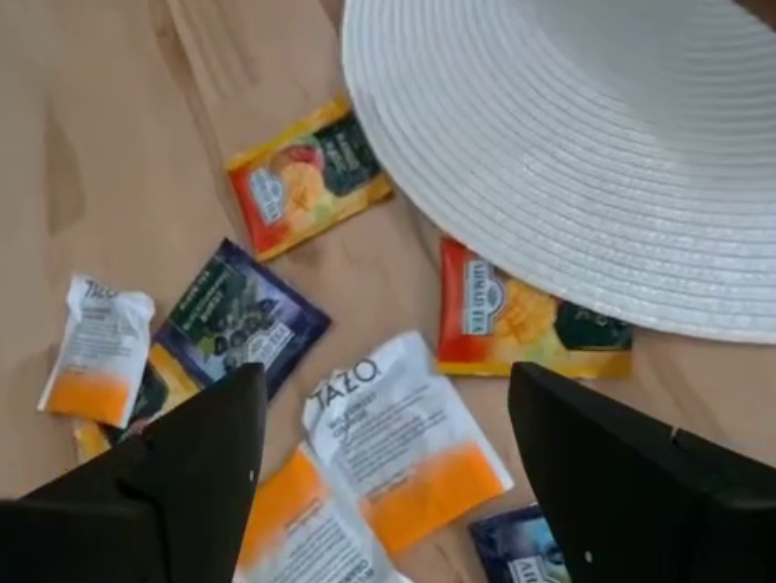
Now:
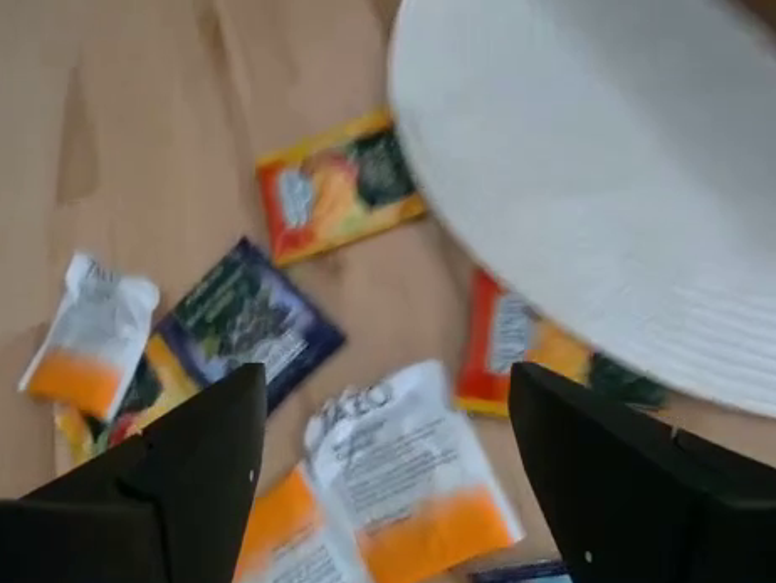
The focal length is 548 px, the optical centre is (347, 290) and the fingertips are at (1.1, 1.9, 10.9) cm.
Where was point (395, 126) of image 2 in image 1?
[354, 112]
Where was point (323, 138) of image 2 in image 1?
[287, 133]
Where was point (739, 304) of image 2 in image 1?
[694, 239]
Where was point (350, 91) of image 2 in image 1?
[308, 84]
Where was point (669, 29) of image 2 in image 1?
out of view
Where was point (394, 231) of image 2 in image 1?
[364, 214]
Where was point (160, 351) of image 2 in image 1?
[161, 357]
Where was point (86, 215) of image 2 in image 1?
[78, 240]
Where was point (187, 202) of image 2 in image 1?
[169, 214]
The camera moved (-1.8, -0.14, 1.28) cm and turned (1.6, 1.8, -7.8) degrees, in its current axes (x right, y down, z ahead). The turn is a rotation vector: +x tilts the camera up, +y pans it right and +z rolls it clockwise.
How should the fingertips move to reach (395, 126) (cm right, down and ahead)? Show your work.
In image 1: (354, 112)
Lens distortion: small
Corrected for the turn = (354, 112) rotated by (-1.6, -1.8, 7.8) degrees = (360, 130)
Shift in x = 360 - 395 = -35 px
Pixels from centre = 360 - 347 = 13 px
Depth = (focal length * move right - pixels from centre * move ahead) / shift = (548 * (-1.8) - 13 * 1.28) / (-35) = (-986.4 - 16.64) / (-35) = -1003.04 / (-35) = 28.7 cm
Right of the camera = (x - centre x) * depth / focal length = (395 - 347) * 28.7 / 548 = 2.5 cm
Down from the camera = (y - centre y) * depth / focal length = (126 - 290) * 28.7 / 548 = -8.6 cm
From the fingertips = (right, down, depth) - fingertips = (2.5, -8.6, 28.7) - (1.1, 1.9, 10.9) = (1.4, -10.5, 17.8) cm
Is that point where the fingertips would close? no
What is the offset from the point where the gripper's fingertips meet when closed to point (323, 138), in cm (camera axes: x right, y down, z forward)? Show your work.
In image 1: (287, 133)
Lens distortion: small
Corrected for the turn = (287, 133) rotated by (-1.6, -1.8, 7.8) degrees = (291, 141)
Shift in x = 291 - 323 = -32 px
Pixels from centre = 291 - 347 = -56 px
Depth = (focal length * move right - pixels from centre * move ahead) / shift = (548 * (-1.8) - (-56) * 1.28) / (-32) = (-986.4 - (-71.68)) / (-32) = -914.72 / (-32) = 28.6 cm
Right of the camera = (x - centre x) * depth / focal length = (323 - 347) * 28.6 / 548 = -1.3 cm
Down from the camera = (y - centre y) * depth / focal length = (138 - 290) * 28.6 / 548 = -7.9 cm
From the fingertips = (right, down, depth) - fingertips = (-1.3, -7.9, 28.6) - (1.1, 1.9, 10.9) = (-2.4, -9.8, 17.7) cm
Is that point where the fingertips would close? no
